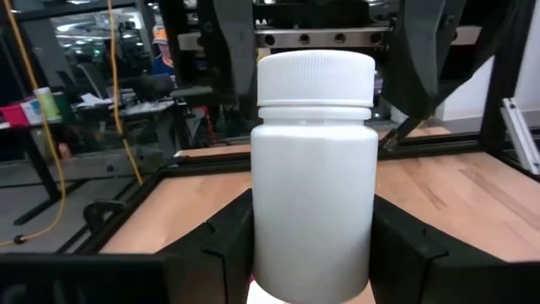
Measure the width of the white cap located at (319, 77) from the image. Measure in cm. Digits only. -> 1.5
